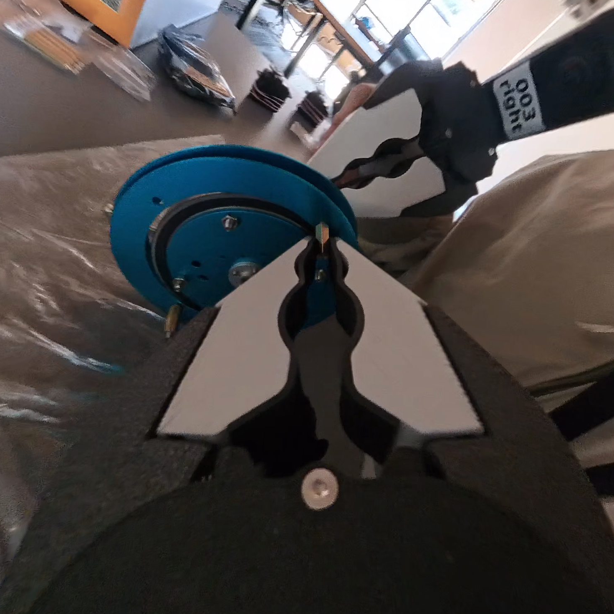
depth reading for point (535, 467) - 0.059 m
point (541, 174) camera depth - 0.273 m
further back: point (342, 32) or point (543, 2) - Point (543, 2)
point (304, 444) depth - 0.219 m
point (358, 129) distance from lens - 0.163 m
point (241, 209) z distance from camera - 0.140 m
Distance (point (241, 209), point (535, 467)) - 0.126 m
